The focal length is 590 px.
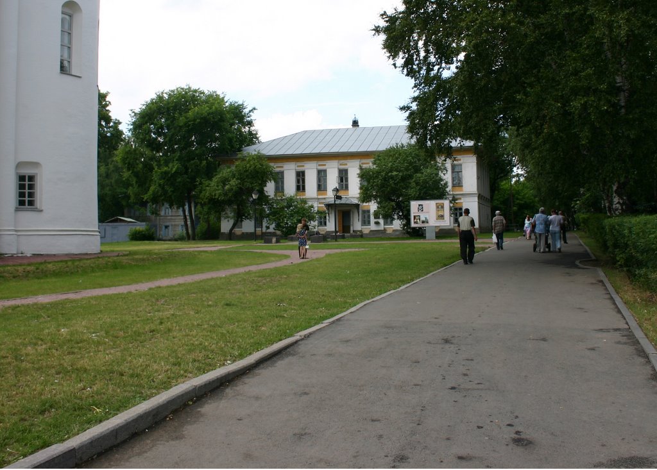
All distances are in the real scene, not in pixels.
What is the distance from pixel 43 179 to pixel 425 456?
72.0ft

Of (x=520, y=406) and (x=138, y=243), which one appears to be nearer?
(x=520, y=406)

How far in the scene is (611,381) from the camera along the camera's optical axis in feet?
19.1

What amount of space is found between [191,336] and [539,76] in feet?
43.0

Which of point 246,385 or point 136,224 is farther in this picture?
point 136,224

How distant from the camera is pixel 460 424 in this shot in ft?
15.3

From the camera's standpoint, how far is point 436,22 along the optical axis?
18594 mm

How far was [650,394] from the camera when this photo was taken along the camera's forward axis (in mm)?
5406

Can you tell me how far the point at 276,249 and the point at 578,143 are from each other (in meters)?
20.6

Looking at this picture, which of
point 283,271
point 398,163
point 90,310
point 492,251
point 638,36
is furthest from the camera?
point 398,163

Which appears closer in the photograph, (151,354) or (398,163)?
(151,354)

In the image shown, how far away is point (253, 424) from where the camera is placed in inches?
189

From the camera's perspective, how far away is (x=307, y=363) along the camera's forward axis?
6707mm

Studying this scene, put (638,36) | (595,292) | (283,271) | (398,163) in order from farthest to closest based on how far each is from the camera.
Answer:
(398,163)
(283,271)
(638,36)
(595,292)

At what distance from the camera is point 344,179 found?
62.4 metres

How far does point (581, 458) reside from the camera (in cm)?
401

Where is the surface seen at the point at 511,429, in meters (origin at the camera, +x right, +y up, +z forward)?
(1.42, -1.51, 4.57)

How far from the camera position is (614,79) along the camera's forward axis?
52.0 feet

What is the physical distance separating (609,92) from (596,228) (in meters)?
8.51

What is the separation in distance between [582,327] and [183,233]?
61620 millimetres

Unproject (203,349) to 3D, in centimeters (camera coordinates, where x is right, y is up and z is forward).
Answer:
(-148, -135, 696)

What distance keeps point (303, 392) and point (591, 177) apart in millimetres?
14840

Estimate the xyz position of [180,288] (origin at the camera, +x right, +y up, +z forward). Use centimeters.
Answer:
(-342, -125, 1360)
